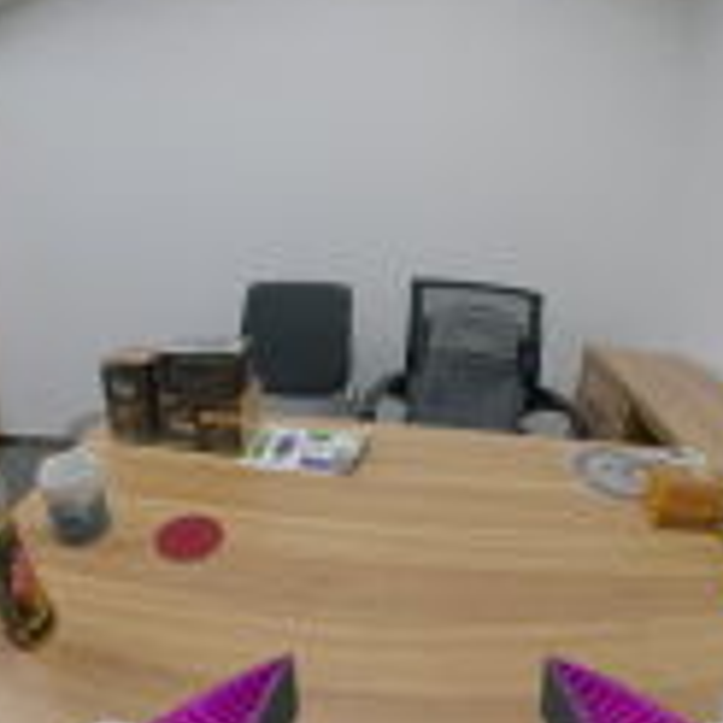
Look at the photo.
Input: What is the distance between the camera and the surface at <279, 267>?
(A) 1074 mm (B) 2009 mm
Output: (B) 2009 mm
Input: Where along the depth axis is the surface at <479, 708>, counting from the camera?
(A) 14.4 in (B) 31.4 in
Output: (A) 14.4 in
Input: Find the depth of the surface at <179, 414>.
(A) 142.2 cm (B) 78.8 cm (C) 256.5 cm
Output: (B) 78.8 cm
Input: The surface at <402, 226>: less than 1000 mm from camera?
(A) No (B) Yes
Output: (A) No
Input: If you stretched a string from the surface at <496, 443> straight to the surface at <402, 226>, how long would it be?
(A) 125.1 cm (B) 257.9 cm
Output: (A) 125.1 cm
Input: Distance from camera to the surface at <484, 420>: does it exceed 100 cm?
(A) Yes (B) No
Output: (A) Yes
